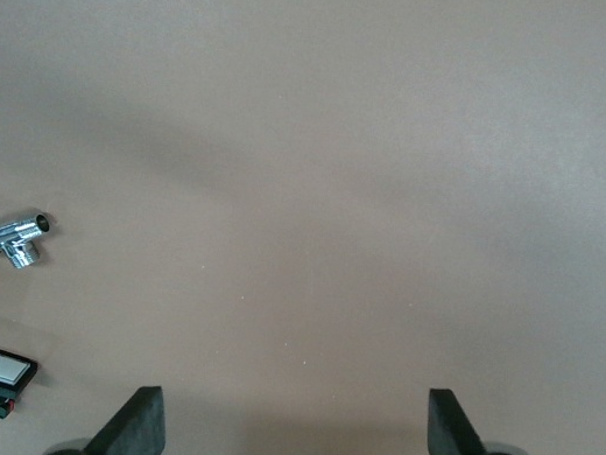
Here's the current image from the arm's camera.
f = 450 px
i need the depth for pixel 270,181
Approximately 35.8 centimeters.
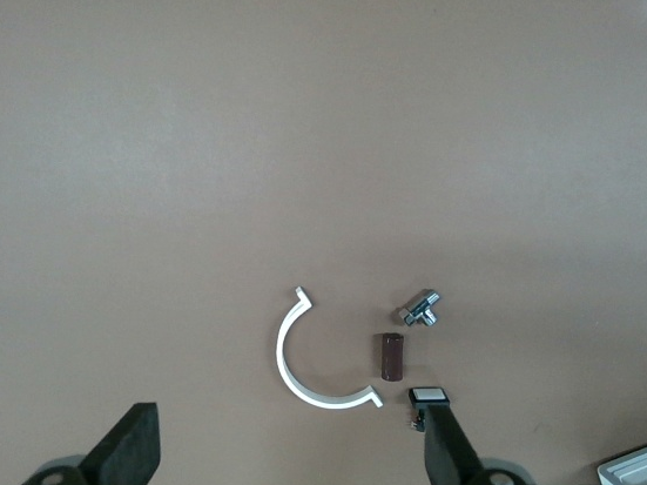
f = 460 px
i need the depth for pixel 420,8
Approximately 59.2 centimeters.
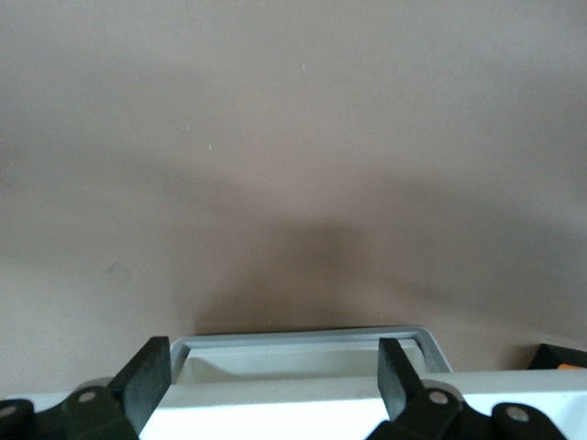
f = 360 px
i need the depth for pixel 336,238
Approximately 35.8 centimeters.
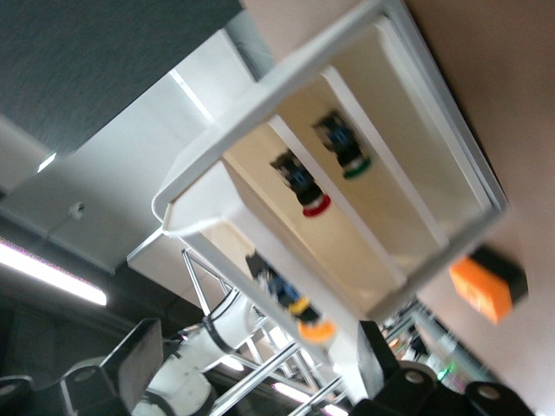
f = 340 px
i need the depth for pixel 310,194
Approximately 37.9 centimeters.
